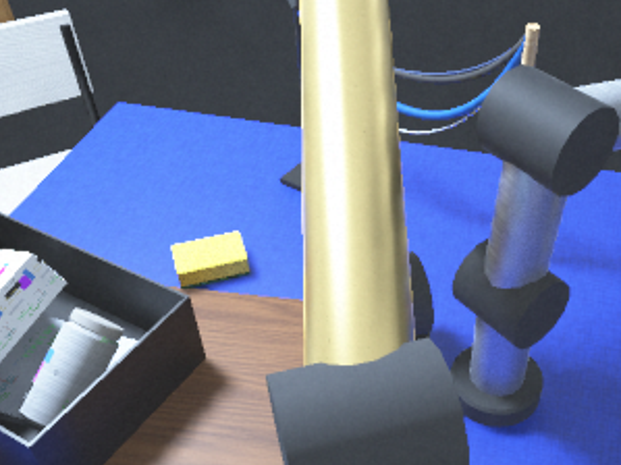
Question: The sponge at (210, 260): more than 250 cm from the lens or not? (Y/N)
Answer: N

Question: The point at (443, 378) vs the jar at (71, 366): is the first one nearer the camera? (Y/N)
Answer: Y

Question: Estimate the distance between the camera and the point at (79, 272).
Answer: Roughly 109.0 cm

